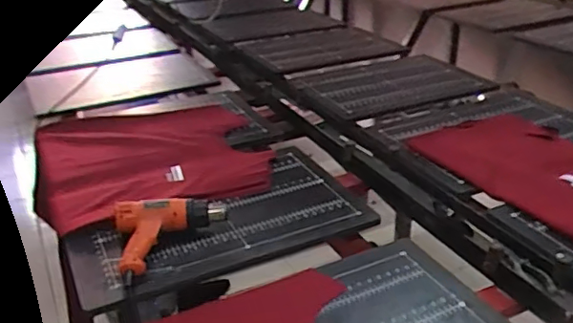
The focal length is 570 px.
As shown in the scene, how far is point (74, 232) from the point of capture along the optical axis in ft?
3.66

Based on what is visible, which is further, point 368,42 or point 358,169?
point 368,42

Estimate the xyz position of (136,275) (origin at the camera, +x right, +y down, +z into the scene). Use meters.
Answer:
(-0.258, 0.196, 0.983)

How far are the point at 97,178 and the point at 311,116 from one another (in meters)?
0.57

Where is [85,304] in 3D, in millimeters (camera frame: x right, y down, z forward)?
(-319, 226, 909)

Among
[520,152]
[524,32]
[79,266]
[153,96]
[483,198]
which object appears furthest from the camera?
[524,32]

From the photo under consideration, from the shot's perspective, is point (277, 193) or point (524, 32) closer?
point (277, 193)

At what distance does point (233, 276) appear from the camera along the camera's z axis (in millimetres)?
1024

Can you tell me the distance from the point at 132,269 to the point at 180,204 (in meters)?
0.16

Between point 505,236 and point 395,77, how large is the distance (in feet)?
2.86

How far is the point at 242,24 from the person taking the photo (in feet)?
7.79

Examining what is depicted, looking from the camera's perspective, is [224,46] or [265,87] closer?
[265,87]

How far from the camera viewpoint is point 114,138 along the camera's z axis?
1497 mm

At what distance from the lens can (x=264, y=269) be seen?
3.400 ft

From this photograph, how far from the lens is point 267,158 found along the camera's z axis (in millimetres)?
1361

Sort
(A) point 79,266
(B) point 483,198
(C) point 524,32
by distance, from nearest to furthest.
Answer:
1. (A) point 79,266
2. (B) point 483,198
3. (C) point 524,32

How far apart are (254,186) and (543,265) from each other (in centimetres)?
59.6

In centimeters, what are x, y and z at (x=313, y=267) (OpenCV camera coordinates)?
(4.9, 19.1, 104.0)

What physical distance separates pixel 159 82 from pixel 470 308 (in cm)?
143.6

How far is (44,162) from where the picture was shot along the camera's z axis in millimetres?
1415

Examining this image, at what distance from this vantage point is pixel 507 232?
3.563ft

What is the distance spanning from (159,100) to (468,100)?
3.016 feet

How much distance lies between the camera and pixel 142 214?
1065 millimetres
